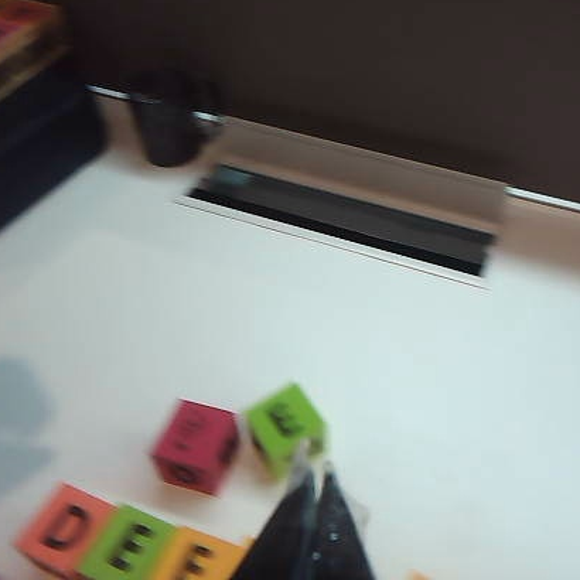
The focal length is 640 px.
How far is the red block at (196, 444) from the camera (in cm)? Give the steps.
Real size ≈ 6.7 cm
Opposite edges: (177, 484), (215, 408)
Size in the image = sqrt((215 - 177)^2 + (484 - 408)^2) = 85 px
Depth = focal length * real size / size in the image = 640 * 6.7 / 85 = 50.4 cm
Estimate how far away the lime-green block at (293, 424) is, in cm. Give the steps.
Real size ≈ 5.4 cm
Opposite edges: (257, 447), (316, 410)
Size in the image = sqrt((316 - 257)^2 + (447 - 410)^2) = 70 px
Depth = focal length * real size / size in the image = 640 * 5.4 / 70 = 49.4 cm
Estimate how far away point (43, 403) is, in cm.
58.6
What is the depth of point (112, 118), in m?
0.885
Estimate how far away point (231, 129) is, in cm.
81.5
